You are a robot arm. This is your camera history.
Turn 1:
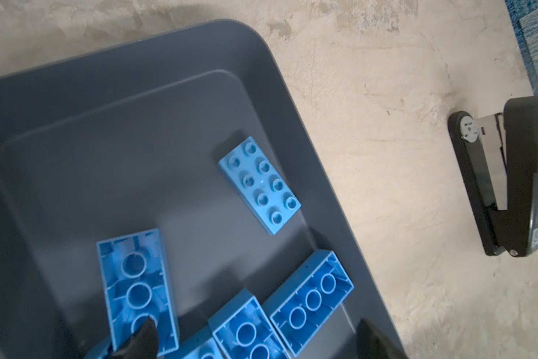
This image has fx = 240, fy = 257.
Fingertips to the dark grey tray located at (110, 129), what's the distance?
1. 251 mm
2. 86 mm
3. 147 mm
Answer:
3
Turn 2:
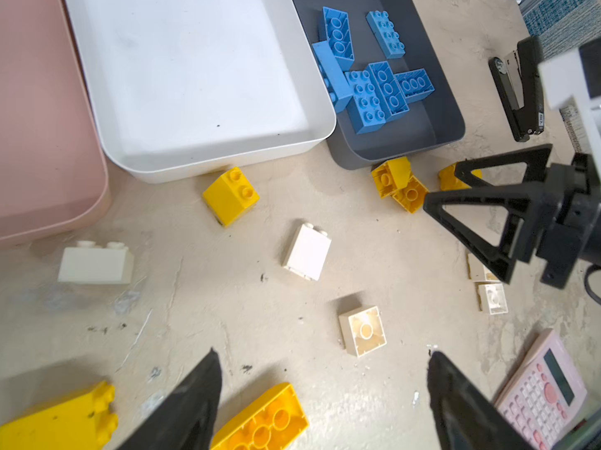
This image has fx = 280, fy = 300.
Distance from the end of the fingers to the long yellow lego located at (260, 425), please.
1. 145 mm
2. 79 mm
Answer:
1
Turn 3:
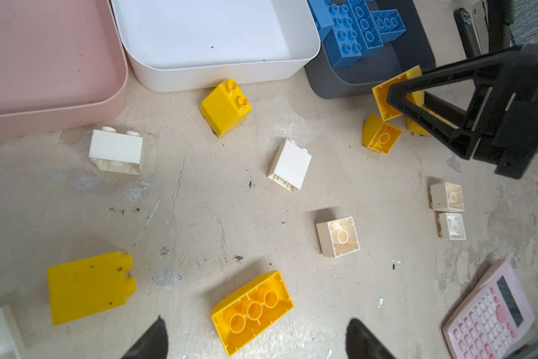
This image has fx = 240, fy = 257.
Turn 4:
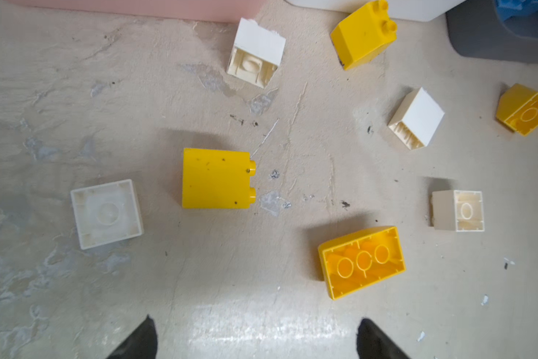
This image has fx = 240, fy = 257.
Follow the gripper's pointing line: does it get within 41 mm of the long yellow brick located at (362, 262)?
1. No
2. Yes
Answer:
1
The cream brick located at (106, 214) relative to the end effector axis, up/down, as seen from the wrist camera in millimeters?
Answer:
Up by 12 mm.
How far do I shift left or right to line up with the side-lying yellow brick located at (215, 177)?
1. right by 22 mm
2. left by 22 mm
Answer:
2
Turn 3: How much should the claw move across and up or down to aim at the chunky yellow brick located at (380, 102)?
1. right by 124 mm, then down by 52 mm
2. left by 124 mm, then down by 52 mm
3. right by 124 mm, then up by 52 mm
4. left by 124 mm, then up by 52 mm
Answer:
3
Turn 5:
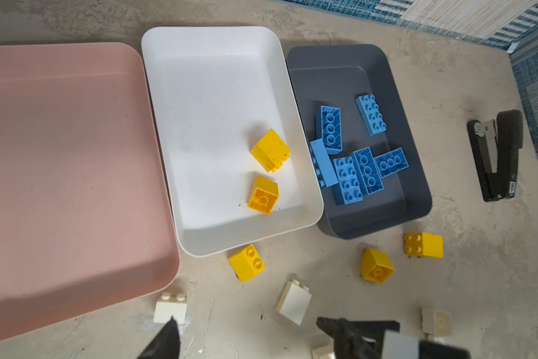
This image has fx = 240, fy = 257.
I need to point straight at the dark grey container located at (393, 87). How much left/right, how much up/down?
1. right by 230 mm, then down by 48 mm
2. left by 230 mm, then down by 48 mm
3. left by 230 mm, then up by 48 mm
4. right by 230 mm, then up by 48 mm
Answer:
4
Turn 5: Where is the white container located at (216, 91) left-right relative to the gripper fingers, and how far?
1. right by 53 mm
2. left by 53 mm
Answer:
2
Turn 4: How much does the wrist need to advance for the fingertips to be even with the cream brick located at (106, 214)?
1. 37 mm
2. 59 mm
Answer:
2
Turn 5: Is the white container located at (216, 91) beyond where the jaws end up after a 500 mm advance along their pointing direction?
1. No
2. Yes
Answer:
1
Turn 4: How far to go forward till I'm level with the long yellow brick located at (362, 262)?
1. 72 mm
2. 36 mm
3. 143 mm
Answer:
1
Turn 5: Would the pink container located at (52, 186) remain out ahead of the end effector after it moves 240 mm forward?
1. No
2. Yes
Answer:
1
